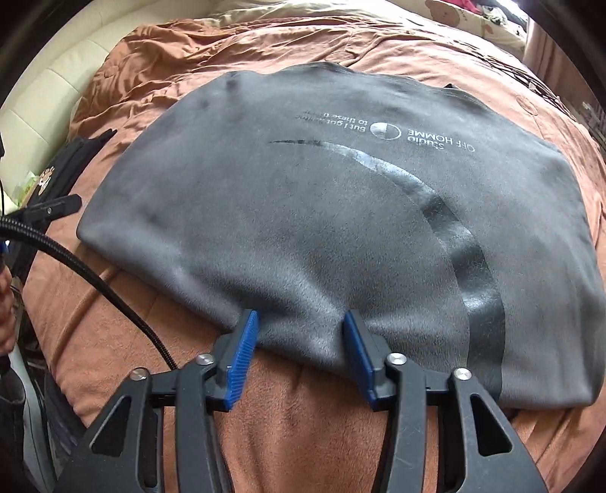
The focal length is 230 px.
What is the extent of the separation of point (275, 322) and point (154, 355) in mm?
90

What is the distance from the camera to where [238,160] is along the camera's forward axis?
0.597ft

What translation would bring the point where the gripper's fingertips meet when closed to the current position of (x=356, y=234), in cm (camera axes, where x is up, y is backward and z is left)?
(5.0, -0.6, -3.0)

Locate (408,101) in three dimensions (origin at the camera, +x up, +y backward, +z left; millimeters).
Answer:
(180, -211, -121)

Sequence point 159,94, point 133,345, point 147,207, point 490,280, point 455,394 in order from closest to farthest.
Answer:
point 455,394 < point 490,280 < point 133,345 < point 147,207 < point 159,94

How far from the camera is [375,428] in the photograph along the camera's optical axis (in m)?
0.096

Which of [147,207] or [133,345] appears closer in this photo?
[133,345]

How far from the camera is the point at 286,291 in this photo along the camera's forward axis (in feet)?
0.411

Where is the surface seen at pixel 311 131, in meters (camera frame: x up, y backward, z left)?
(0.108, -0.185, -0.008)

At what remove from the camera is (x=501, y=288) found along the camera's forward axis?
0.100m

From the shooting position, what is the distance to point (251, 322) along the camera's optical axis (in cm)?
10.9

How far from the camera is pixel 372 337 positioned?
0.093 m

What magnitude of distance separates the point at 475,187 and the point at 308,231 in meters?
0.127

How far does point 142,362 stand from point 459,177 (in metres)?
0.260

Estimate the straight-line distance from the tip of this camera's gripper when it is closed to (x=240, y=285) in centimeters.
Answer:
4.2

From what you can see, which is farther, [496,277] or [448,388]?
[496,277]

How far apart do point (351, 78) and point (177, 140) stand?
219 mm

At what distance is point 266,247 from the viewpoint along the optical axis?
0.141 metres

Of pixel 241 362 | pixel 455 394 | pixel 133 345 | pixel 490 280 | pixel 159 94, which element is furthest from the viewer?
pixel 159 94

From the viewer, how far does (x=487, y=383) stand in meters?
0.082

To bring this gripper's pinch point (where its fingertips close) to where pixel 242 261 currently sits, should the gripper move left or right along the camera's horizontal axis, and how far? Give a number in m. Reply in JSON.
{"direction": "left", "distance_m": 0.036}

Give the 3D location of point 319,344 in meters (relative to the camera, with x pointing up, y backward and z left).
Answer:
(-0.041, -0.110, -0.008)

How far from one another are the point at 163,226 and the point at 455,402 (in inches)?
7.79

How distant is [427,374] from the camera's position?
70 mm

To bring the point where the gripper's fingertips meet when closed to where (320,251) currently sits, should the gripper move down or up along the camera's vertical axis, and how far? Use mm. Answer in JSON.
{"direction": "up", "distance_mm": 40}

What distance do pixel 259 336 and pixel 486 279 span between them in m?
0.131
